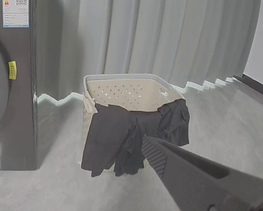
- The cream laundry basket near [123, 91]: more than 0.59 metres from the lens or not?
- Yes
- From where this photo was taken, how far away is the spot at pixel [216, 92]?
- 1.732 metres
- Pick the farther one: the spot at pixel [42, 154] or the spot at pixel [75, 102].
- The spot at pixel [75, 102]
